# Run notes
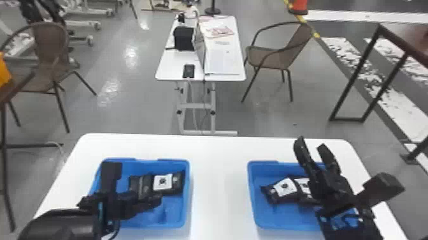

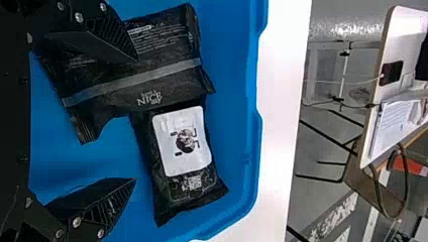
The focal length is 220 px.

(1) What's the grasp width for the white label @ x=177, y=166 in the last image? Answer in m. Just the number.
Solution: 0.050
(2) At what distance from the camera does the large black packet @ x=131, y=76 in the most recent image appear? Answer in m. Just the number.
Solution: 0.180
